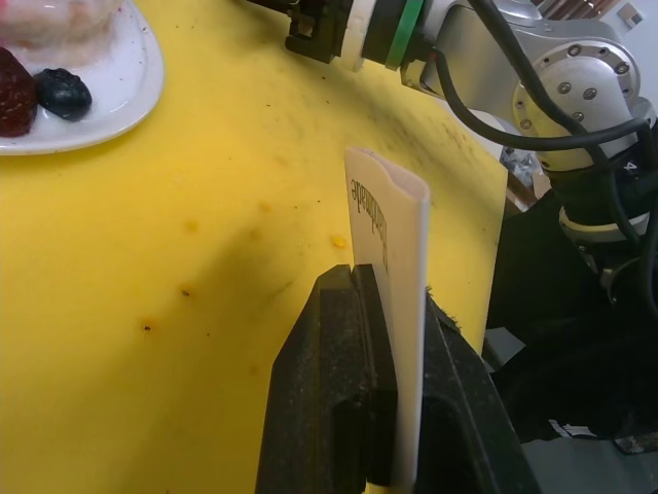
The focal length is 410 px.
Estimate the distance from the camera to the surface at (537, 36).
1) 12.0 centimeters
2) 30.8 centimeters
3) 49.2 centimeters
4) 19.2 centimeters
4)
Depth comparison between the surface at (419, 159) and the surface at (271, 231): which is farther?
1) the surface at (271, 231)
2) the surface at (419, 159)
2)
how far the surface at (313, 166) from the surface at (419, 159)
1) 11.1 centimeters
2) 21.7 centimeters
1)
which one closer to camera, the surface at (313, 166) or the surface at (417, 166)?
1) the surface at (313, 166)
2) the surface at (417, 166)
1)
